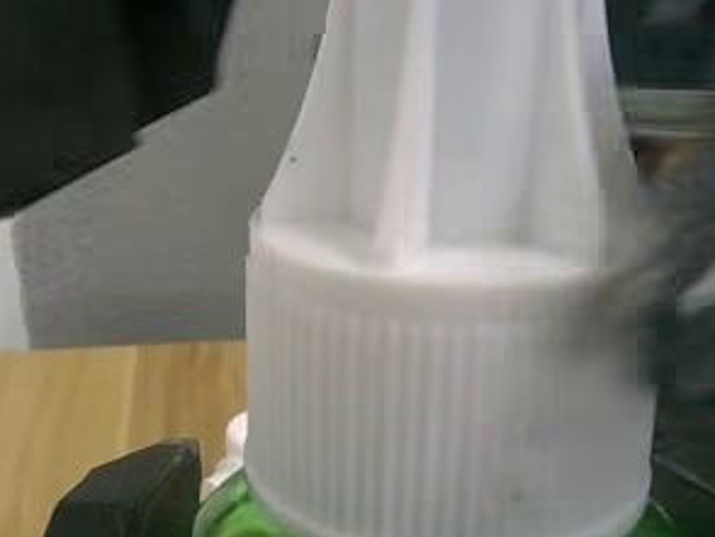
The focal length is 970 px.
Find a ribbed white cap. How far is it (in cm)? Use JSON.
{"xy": [453, 426], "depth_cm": 5.7}
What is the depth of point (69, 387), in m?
0.520
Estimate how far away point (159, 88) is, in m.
0.116
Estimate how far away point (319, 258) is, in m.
0.059
